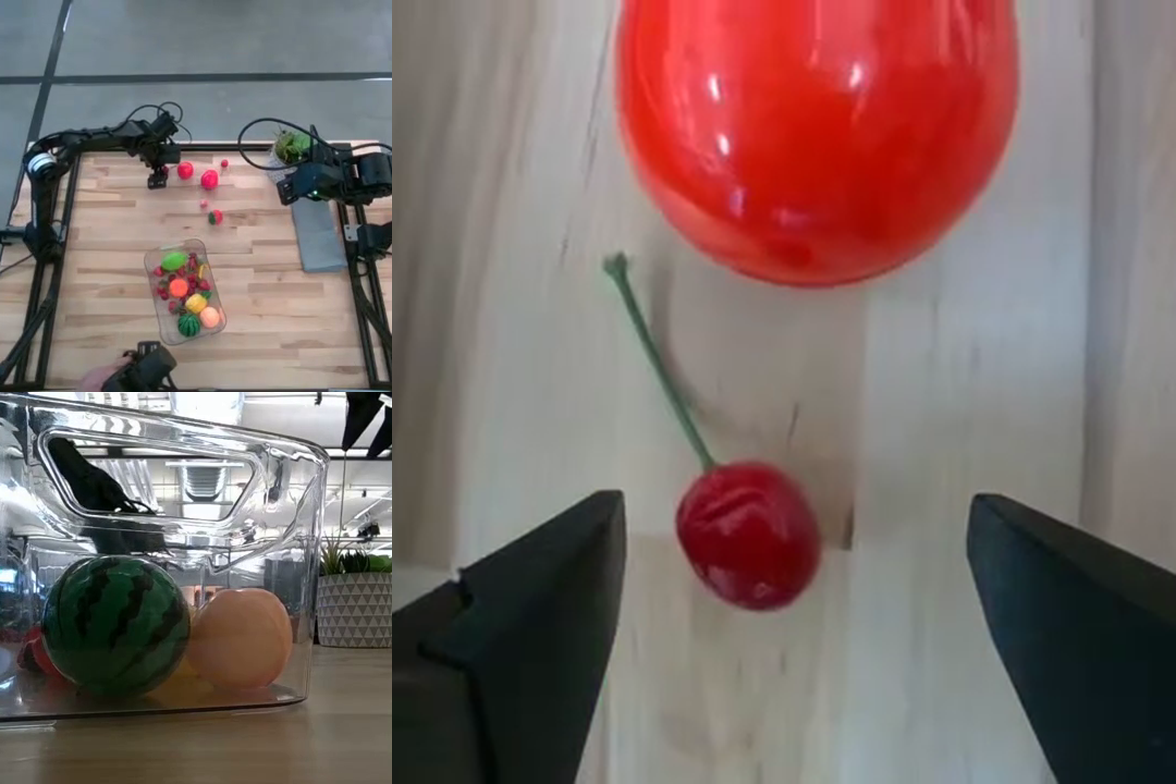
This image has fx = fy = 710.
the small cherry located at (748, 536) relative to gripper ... 8 mm to the left / 2 mm down / 0 mm back
